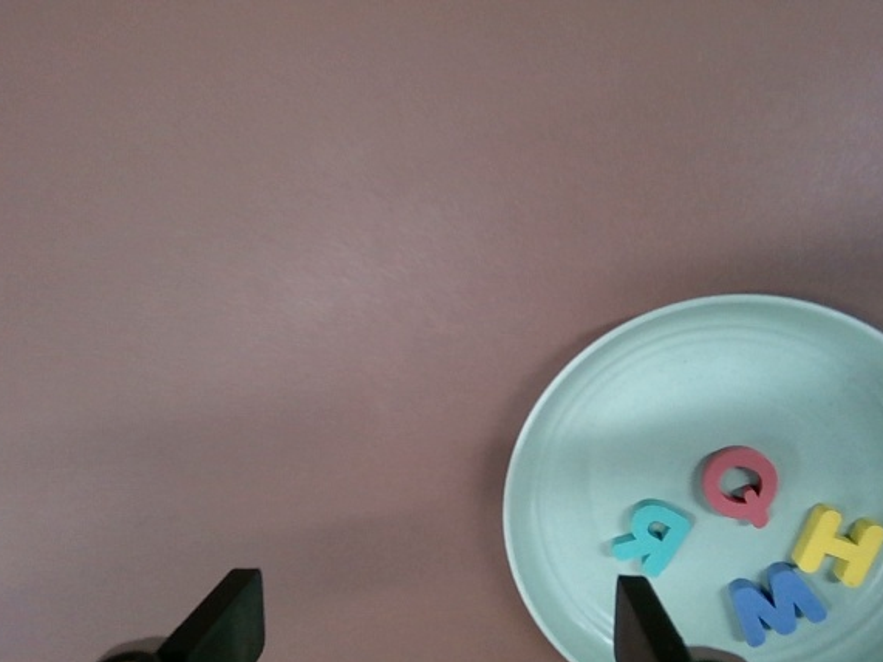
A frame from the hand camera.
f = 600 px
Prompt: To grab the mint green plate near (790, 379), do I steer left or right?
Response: Right.

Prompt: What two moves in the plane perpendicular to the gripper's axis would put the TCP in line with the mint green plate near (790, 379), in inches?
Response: Right 5.9 in, up 2.1 in.

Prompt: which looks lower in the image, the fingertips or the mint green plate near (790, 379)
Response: The fingertips.

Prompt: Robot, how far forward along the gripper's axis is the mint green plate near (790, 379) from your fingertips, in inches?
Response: 4.2 in.

